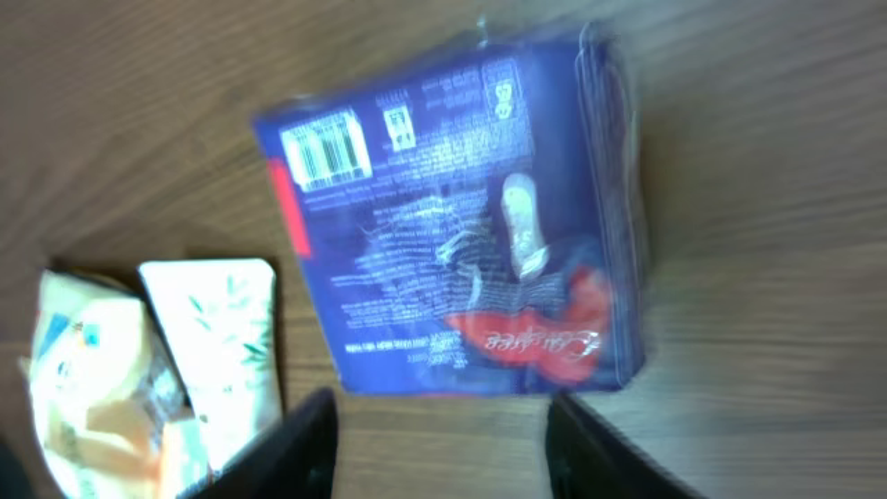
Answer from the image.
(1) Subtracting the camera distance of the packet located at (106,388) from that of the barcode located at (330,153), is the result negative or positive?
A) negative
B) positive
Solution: A) negative
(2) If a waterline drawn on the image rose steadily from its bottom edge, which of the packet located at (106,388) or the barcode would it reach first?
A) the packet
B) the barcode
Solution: A) the packet
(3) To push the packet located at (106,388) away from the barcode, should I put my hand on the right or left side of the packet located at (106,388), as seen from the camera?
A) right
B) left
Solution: A) right
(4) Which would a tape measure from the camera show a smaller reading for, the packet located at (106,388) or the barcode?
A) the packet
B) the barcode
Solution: B) the barcode
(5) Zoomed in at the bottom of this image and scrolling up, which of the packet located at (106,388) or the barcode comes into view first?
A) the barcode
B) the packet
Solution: B) the packet
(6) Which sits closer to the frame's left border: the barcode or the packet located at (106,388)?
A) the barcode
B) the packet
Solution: B) the packet
